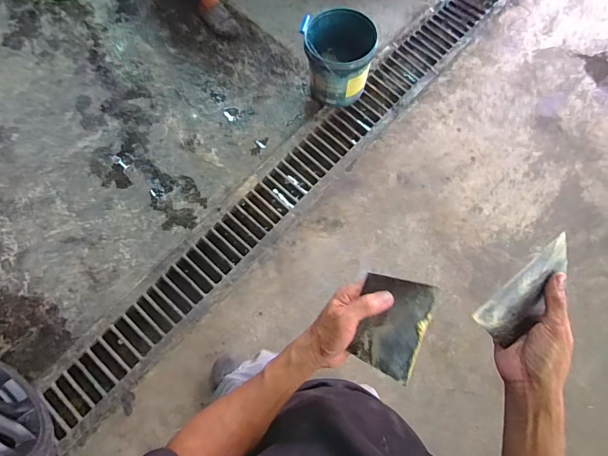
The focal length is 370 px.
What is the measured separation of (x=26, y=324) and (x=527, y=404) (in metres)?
1.719

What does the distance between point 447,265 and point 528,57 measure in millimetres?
1235

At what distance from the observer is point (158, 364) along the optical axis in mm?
1475

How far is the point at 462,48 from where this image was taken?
77.27 inches

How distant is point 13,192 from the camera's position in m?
1.656

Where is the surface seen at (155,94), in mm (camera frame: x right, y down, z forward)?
(-721, -650, 1815)

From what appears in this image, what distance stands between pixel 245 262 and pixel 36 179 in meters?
1.013

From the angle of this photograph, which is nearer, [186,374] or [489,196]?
[186,374]

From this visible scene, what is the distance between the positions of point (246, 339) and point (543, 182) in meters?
1.514

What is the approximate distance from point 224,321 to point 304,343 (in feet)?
3.668

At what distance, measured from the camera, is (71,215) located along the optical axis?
1615 millimetres

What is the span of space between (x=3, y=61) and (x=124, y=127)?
27.83 inches

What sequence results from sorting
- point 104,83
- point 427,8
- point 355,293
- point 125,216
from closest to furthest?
point 355,293
point 125,216
point 104,83
point 427,8

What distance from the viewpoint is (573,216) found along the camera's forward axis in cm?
167.3

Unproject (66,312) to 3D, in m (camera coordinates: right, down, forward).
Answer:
(-0.951, 0.339, 1.497)

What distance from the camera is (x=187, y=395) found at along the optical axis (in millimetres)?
1416

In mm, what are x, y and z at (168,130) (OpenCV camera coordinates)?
(-639, -460, 1763)

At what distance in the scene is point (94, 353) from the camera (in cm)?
147.3

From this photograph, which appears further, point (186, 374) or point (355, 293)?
point (186, 374)

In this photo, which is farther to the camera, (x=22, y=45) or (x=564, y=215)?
(x=22, y=45)

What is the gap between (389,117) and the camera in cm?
184.6

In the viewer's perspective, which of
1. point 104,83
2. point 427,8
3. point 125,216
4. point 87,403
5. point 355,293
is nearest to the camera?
point 355,293

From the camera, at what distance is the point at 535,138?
5.847ft
